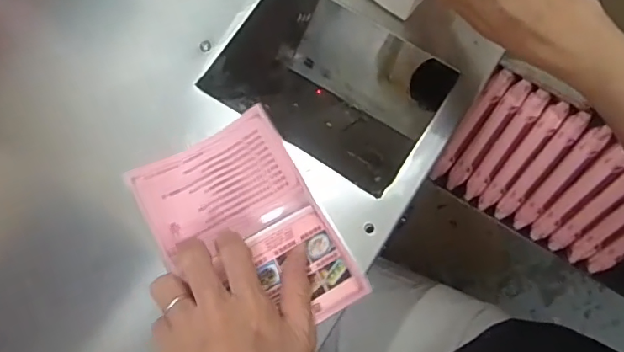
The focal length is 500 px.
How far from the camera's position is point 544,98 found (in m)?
0.42

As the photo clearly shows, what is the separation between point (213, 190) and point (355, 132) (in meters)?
0.19

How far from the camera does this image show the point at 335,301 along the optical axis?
348 mm

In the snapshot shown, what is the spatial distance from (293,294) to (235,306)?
0.128ft

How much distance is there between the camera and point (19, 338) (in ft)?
1.87

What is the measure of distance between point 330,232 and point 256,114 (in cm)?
10.7

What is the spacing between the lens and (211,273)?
1.026 feet

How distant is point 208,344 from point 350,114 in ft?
1.02

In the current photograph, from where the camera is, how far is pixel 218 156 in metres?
0.39

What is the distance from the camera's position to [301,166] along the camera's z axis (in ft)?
1.24

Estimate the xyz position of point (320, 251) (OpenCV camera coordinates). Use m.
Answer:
(0.006, 0.053, 0.353)

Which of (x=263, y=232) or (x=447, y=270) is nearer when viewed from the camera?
(x=263, y=232)

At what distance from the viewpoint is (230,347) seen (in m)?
0.30

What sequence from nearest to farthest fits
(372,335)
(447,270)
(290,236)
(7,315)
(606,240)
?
1. (290,236)
2. (606,240)
3. (372,335)
4. (7,315)
5. (447,270)

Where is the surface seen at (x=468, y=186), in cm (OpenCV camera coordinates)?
(14.8, 1.0, 47.1)

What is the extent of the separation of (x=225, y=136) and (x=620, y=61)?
271 millimetres

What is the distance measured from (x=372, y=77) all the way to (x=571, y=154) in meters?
0.21

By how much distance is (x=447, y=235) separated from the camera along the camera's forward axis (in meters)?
1.01

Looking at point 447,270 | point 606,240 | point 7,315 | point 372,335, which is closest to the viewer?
point 606,240

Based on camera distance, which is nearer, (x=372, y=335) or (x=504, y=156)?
(x=504, y=156)

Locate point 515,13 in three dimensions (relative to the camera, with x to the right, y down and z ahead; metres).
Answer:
(0.121, -0.096, 0.298)

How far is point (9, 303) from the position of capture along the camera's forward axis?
0.56 metres
